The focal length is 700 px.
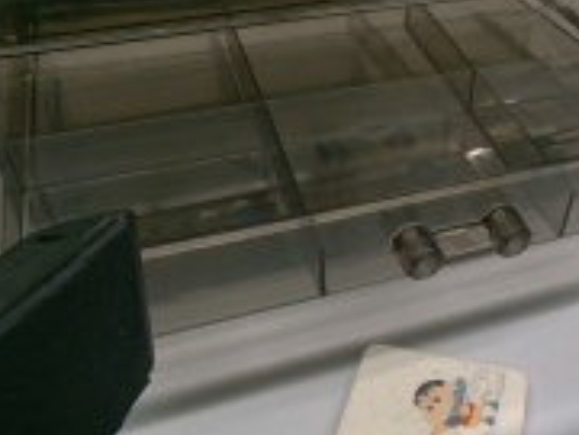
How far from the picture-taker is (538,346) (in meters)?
0.24

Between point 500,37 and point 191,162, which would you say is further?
point 500,37

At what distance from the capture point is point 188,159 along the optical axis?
228 millimetres

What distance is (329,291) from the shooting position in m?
0.19

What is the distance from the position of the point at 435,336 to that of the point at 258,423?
6.9 centimetres

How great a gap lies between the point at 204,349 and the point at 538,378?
0.391ft

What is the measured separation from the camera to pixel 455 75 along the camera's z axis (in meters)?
0.23

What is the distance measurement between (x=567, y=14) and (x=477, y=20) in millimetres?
37

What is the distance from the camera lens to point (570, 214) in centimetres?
18.6

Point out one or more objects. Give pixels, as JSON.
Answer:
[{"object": "clear bar handle", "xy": [458, 240]}, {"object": "smoky transparent plastic drawer box", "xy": [303, 98]}]

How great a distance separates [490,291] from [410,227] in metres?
0.11

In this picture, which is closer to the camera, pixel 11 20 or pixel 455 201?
pixel 455 201

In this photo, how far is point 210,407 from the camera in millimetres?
241

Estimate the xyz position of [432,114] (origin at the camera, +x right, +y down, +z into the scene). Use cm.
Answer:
(4.9, -3.5, 23.5)

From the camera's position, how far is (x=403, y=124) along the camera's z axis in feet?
0.77

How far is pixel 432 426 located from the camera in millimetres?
219

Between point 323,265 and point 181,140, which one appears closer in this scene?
point 323,265

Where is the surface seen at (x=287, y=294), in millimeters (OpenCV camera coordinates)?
(0, 20, 182)
